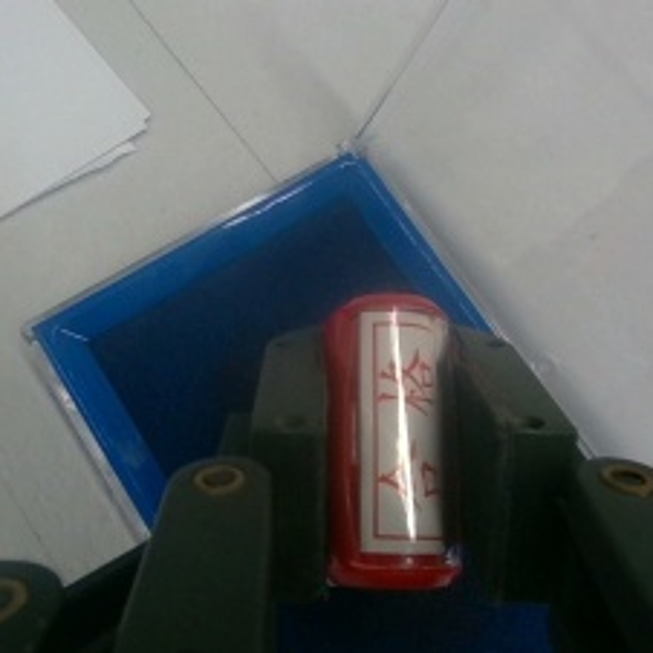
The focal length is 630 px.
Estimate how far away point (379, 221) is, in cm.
14.3
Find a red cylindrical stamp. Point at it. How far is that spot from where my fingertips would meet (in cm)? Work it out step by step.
Where the fingertips would meet: at (377, 394), depth ~ 11.2 cm
Red cylindrical stamp: at (385, 330), depth ~ 9.3 cm
Ahead = object depth - fingertip depth = 9.3 - 11.2 = -1.9 cm
Right of the fingertips ~ 0.0 cm
Down from the fingertips ~ -1.1 cm
Distance = sqrt(ahead**2 + right**2 + down**2) = sqrt((-1.9)**2 + 0.0**2 + (-1.1)**2) = 2.2 cm
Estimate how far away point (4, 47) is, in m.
0.163
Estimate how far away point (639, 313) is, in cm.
16.1
